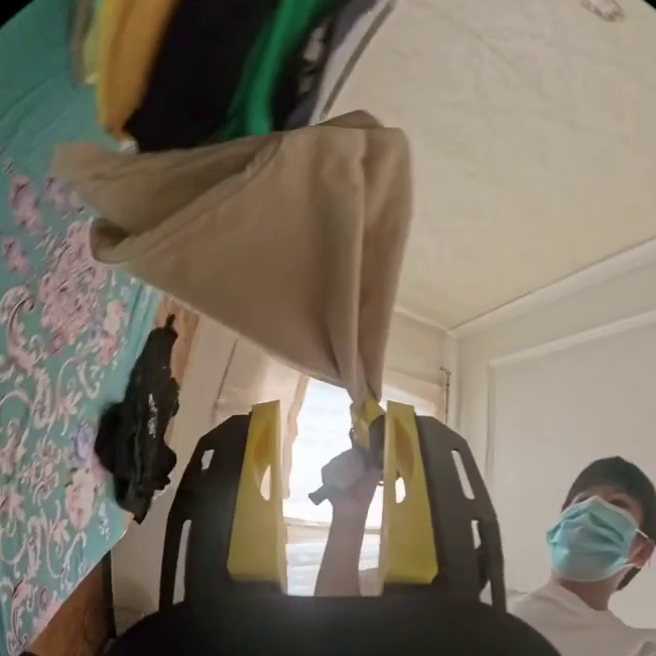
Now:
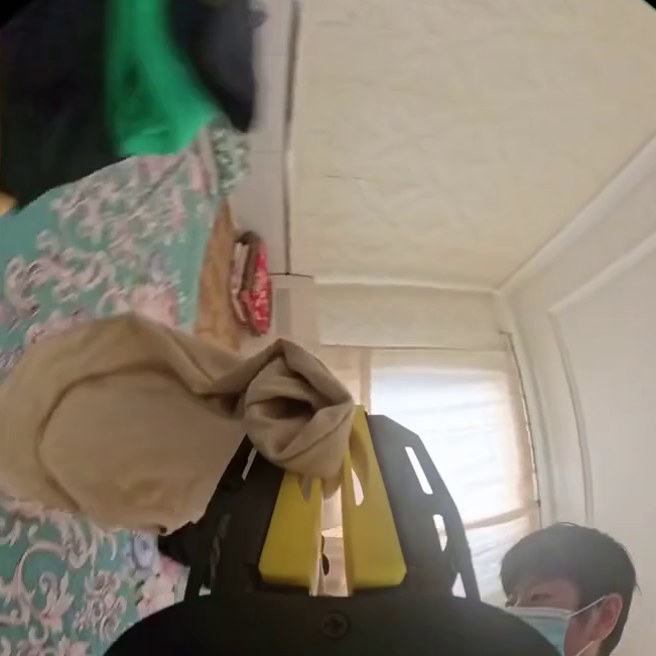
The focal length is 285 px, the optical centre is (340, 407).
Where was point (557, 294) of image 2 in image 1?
[501, 351]
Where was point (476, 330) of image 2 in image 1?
[419, 359]
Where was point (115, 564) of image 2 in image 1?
[61, 441]
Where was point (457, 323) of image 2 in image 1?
[405, 348]
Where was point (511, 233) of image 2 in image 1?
[478, 285]
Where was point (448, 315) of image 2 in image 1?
[399, 339]
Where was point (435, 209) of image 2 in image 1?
[419, 243]
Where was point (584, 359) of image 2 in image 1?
[508, 412]
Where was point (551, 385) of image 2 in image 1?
[472, 427]
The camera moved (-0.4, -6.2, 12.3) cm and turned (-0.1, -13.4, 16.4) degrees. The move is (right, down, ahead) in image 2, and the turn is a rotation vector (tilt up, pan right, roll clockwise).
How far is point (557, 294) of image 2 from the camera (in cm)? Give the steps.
In image 1: (501, 351)
Lens distortion: too large to triangulate
Depth ≈ 165.6 cm
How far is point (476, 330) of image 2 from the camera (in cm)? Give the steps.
In image 1: (419, 359)
Lens distortion: too large to triangulate
Depth ≈ 209.5 cm
